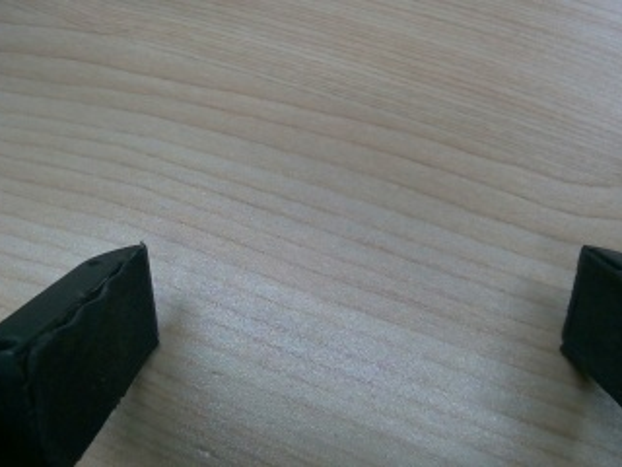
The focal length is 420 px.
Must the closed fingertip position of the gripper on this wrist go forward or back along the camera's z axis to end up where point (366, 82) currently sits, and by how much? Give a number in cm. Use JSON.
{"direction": "forward", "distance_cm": 1.9}

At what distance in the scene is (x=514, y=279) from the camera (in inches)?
3.98

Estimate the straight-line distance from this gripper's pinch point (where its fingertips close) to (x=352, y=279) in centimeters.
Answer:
1.1

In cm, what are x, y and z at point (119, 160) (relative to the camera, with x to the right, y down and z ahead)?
(-5.4, -2.1, 12.1)

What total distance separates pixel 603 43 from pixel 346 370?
0.446ft

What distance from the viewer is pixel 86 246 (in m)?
0.11

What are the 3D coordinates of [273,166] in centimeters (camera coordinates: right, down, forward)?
(-1.0, -1.9, 11.8)

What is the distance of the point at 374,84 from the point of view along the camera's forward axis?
131 mm

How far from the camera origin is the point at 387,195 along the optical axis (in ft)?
0.37

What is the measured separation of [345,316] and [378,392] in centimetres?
1.8

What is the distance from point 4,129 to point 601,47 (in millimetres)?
189

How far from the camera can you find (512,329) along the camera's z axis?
9.6 centimetres

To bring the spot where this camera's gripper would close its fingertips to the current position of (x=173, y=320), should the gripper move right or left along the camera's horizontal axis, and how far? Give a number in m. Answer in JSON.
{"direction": "left", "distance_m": 0.044}

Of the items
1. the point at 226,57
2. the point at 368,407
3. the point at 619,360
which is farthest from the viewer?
the point at 226,57

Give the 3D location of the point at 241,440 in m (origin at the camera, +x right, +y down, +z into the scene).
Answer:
(-0.014, 0.043, 0.088)

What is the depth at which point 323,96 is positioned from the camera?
12.9cm

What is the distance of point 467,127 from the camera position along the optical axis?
0.12m

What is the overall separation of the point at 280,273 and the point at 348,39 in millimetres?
85

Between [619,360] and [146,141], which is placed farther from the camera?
[146,141]

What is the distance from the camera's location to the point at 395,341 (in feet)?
0.31

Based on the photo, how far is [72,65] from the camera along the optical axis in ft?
0.45

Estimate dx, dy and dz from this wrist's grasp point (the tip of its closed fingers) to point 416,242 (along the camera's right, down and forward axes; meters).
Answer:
(0.015, -0.004, -0.006)

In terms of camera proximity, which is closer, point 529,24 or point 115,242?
point 115,242

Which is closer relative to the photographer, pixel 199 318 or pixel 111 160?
pixel 199 318

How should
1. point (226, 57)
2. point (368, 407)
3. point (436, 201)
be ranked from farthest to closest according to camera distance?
1. point (226, 57)
2. point (436, 201)
3. point (368, 407)

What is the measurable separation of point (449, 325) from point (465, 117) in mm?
64

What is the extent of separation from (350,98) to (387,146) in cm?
2.1
